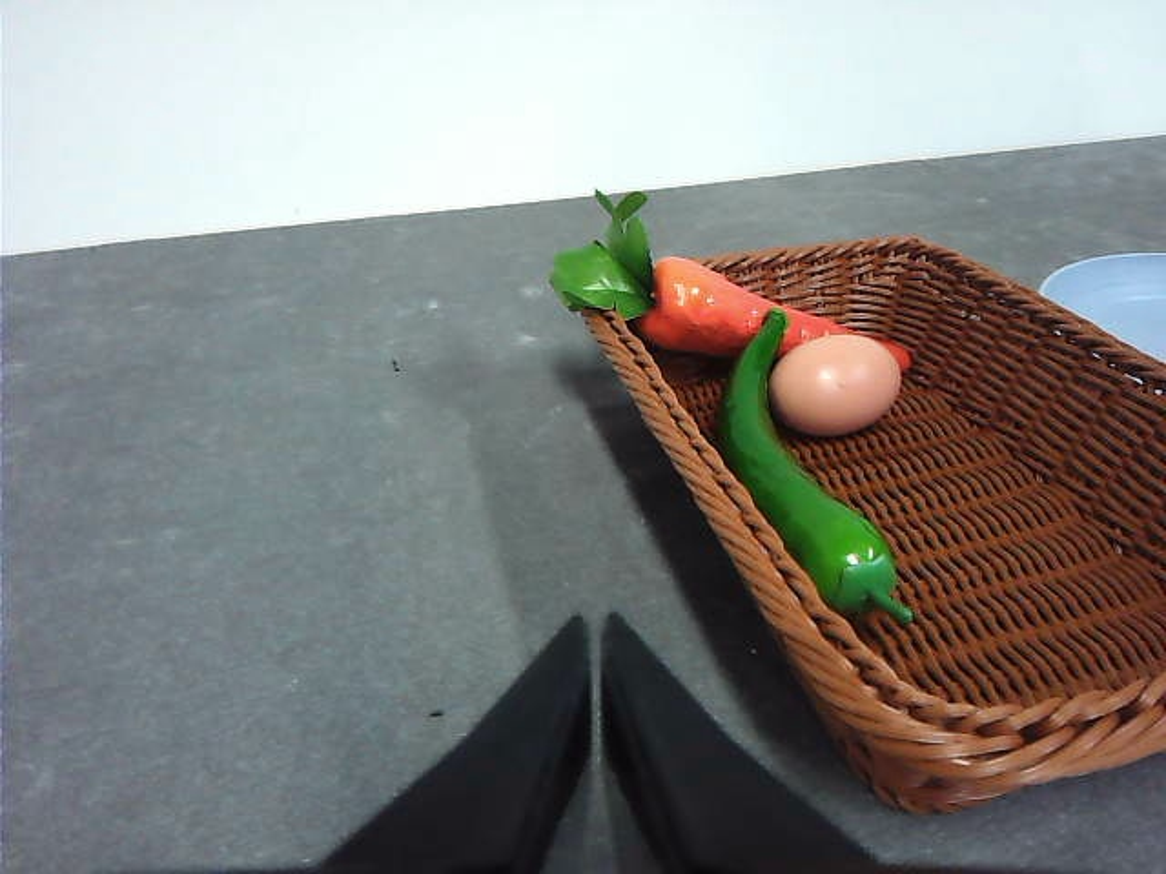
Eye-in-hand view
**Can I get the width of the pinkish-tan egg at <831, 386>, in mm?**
Roughly 55 millimetres.

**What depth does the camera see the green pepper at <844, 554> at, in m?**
Roughly 0.256 metres.

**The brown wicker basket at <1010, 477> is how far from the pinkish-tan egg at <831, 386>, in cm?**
Roughly 8.3 centimetres.

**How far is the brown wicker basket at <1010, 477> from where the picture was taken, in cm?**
Roughly 34.8 centimetres.

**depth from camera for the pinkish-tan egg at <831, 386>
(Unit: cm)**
Roughly 35.2 centimetres.

